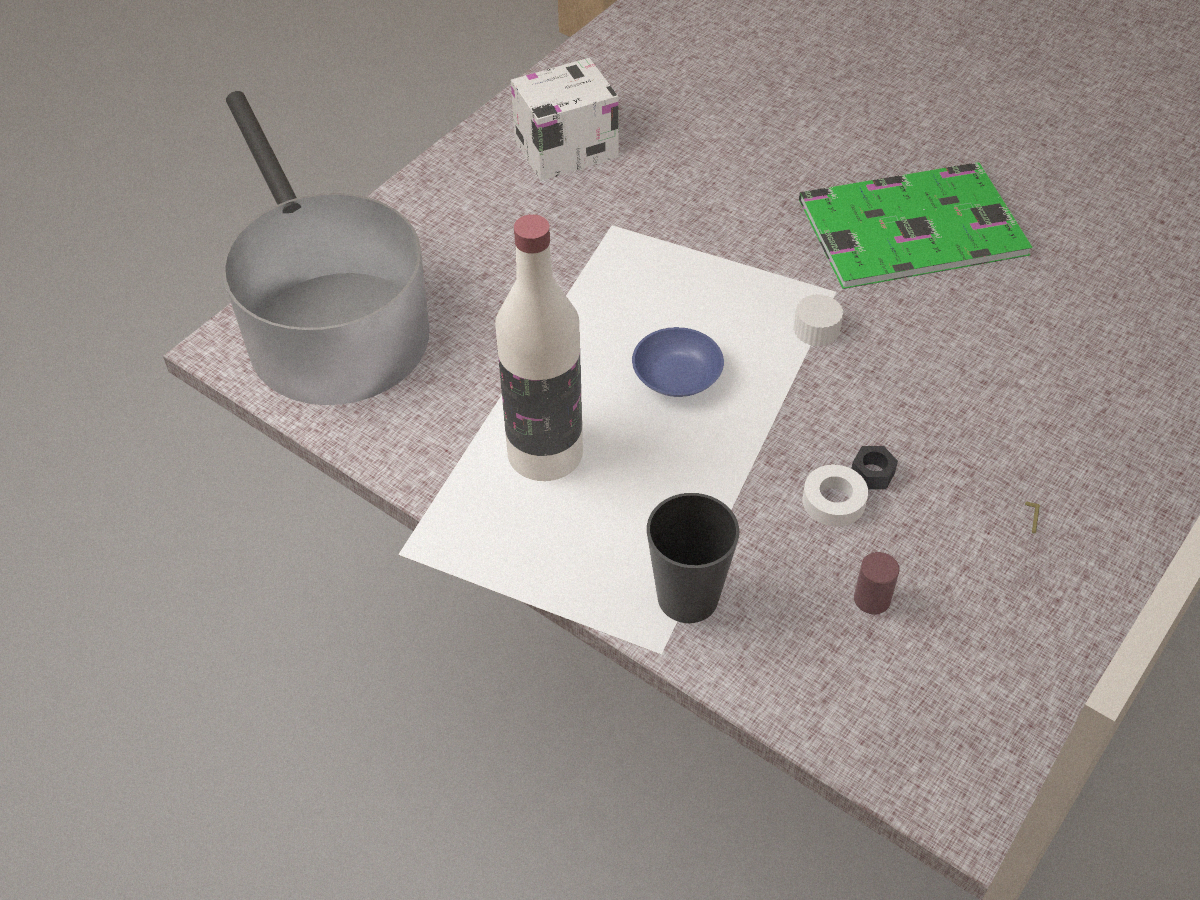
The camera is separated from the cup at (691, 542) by 4.3 feet.
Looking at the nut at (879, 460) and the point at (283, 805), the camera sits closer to the nut at (879, 460).
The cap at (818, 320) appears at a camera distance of 4.9 feet.
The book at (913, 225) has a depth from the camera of 5.3 feet.
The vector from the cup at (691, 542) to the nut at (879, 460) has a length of 0.8 feet.
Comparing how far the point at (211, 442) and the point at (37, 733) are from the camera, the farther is the point at (211, 442).
